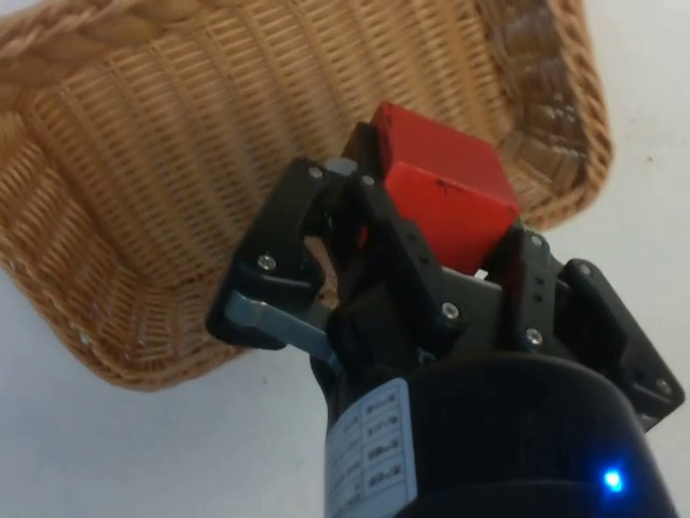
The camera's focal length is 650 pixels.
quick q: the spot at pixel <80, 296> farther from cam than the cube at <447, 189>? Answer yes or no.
yes
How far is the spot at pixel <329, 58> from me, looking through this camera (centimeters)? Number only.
34.6
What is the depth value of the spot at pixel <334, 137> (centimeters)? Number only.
36.5
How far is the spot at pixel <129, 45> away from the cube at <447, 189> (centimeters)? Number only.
20.5
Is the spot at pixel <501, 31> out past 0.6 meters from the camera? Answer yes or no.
no
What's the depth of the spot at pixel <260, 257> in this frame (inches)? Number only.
6.0
